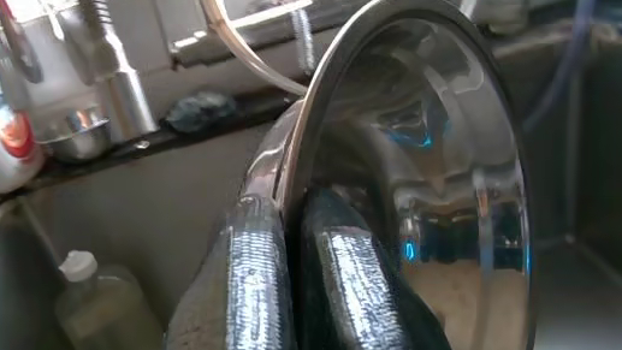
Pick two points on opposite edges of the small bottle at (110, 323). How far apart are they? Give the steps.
Physical size ~ 7.6 cm
Edges: (73, 344), (147, 304)
Apparent size = sqrt((147 - 73)**2 + (344 - 304)**2) = 84 px
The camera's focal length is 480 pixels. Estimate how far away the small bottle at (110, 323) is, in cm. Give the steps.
Depth = focal length * physical size / apparent size = 480 * 7.6 / 84 = 43.4 cm
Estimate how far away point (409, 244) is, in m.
0.183
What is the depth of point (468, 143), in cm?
18.0
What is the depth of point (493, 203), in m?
0.184
